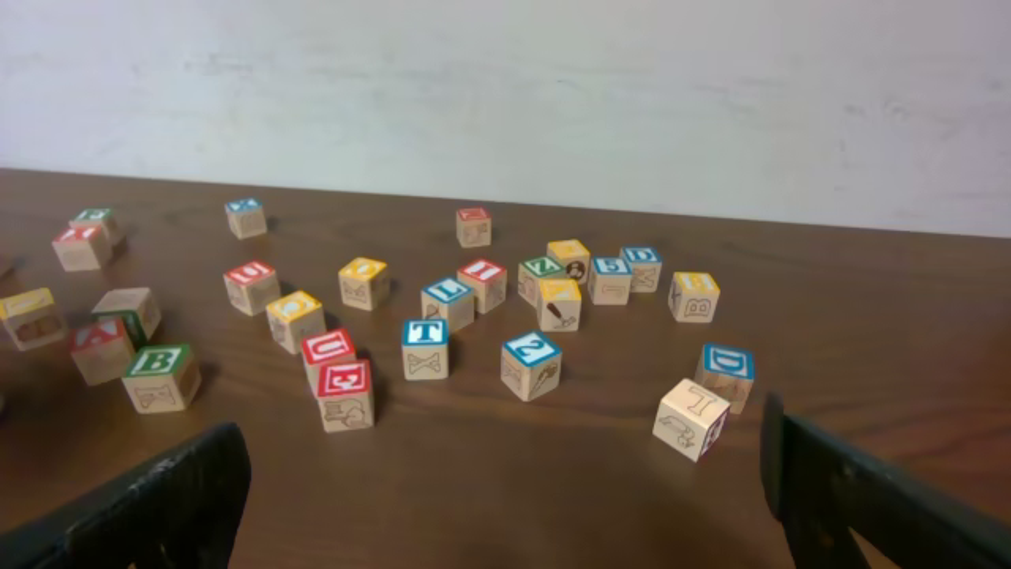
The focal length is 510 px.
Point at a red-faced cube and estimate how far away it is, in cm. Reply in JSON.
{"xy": [482, 275], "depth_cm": 41.5}
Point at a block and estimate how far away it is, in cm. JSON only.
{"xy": [531, 354], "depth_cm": 33.4}
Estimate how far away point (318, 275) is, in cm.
46.9
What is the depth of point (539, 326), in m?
0.410
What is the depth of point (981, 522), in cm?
6.3
